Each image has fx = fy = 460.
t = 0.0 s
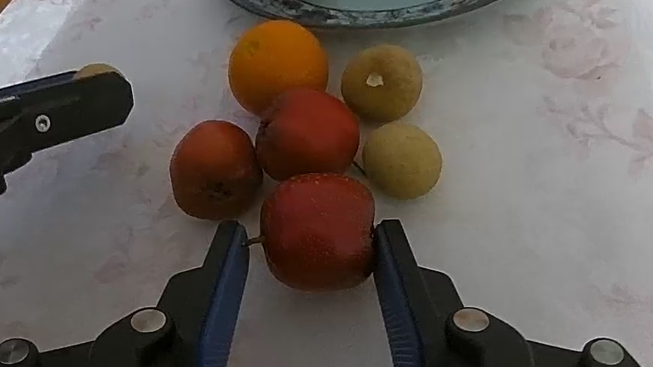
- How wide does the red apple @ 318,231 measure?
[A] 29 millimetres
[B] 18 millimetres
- [A] 29 millimetres
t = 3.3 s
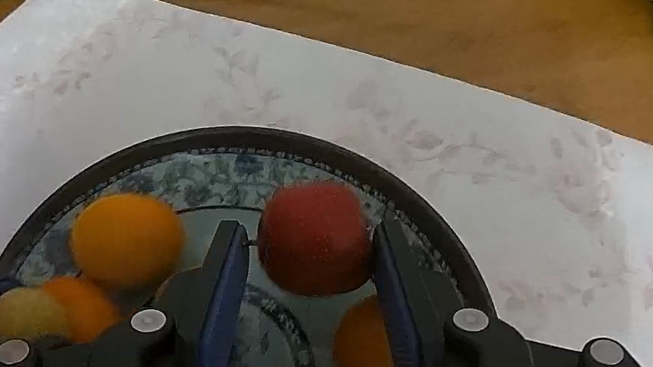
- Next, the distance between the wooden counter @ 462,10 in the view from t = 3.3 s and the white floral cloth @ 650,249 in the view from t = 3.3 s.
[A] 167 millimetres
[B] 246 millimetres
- [A] 167 millimetres
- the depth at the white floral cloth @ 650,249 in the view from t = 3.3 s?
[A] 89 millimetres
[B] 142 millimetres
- [B] 142 millimetres
